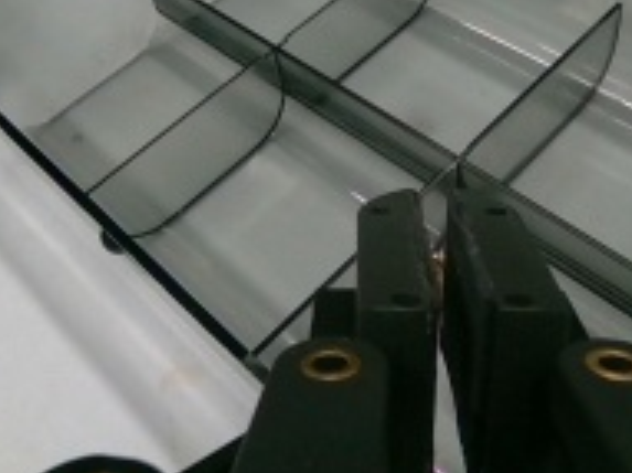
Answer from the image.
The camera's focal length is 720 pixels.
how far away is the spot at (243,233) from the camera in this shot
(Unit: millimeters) 180mm
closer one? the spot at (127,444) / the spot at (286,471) the spot at (286,471)
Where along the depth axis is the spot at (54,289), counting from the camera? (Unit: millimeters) 185mm
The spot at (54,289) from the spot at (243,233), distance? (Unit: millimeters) 50mm
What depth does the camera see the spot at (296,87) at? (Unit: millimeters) 183mm
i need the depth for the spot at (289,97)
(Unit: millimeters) 196mm
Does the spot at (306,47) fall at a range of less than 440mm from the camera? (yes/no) yes
